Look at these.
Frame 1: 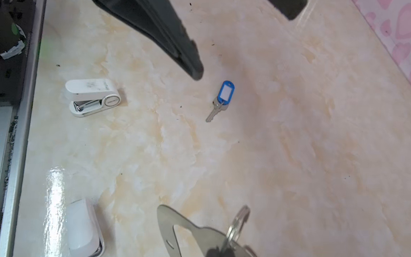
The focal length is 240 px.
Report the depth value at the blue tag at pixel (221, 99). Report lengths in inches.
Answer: 15.3 inches
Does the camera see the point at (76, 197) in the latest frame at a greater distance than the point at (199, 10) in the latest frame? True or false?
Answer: false
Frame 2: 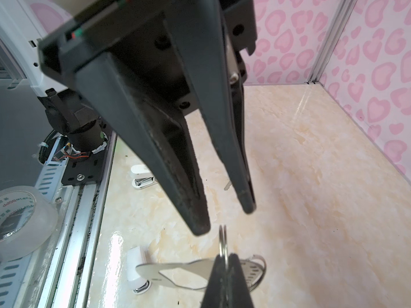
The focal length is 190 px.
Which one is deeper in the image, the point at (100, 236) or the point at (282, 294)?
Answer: the point at (100, 236)
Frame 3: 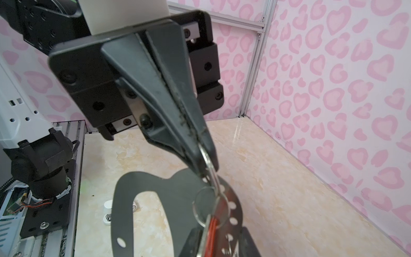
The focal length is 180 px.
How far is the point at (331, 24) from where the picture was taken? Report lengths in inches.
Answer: 22.3 inches
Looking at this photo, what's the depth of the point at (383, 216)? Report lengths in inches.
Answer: 18.3 inches
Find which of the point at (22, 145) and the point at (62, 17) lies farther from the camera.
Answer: the point at (22, 145)
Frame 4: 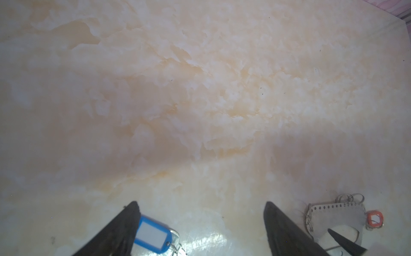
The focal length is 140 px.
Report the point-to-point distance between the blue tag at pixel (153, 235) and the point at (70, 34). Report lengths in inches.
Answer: 8.6 inches
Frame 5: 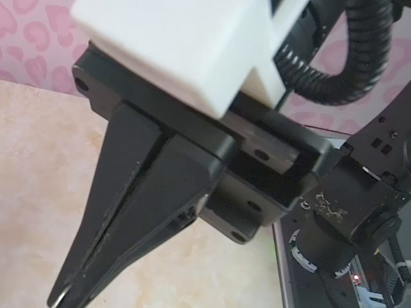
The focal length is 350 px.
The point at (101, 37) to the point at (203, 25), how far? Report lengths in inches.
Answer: 0.7 inches
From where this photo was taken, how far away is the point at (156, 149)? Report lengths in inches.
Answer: 5.3 inches
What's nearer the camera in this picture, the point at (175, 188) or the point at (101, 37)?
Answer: the point at (101, 37)
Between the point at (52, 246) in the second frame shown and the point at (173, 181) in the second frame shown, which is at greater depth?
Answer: the point at (52, 246) in the second frame shown
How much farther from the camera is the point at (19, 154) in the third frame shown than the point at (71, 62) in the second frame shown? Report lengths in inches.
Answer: 9.8 inches
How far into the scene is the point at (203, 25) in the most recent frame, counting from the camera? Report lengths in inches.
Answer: 2.5 inches
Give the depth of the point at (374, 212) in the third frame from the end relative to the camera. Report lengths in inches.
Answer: 19.1 inches
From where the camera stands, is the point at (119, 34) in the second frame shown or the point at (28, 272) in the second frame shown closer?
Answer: the point at (119, 34) in the second frame shown
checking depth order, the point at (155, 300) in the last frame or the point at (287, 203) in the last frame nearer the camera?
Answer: the point at (287, 203) in the last frame
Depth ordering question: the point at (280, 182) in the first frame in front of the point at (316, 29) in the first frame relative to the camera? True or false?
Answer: true
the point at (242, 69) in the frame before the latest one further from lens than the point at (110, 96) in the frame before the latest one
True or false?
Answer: true
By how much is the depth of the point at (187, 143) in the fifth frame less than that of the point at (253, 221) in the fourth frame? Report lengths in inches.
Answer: 2.5 inches
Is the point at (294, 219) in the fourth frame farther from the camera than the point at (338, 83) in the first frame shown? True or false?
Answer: false
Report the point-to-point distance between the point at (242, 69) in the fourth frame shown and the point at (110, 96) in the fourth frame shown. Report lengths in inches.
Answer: 7.2 inches
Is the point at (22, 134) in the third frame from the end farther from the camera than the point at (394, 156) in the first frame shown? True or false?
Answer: false
